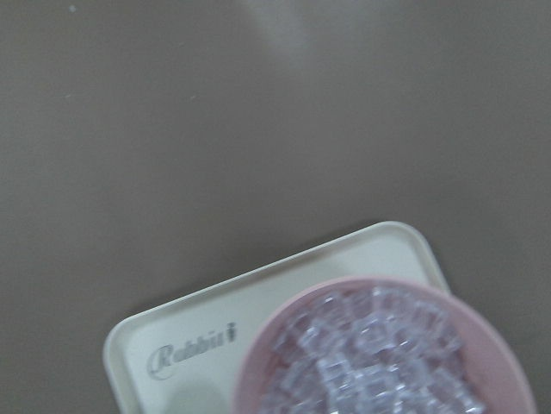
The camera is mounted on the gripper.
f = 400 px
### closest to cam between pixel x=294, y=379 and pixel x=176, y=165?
pixel x=294, y=379

